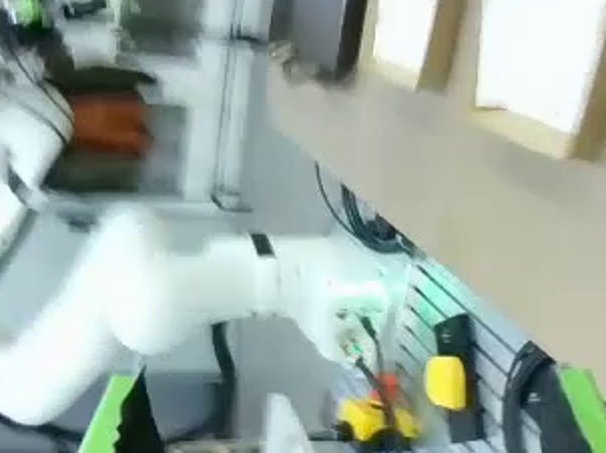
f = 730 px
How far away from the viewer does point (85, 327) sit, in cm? Point (85, 327) sits about 91.6 cm away.
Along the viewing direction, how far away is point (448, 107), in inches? It's roughly 23.9 in from the lens.
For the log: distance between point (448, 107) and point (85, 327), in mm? Roughly 562 mm.
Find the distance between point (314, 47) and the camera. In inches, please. 34.3 in.
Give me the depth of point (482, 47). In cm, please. 51.1 cm or so.
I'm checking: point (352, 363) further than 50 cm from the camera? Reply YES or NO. YES
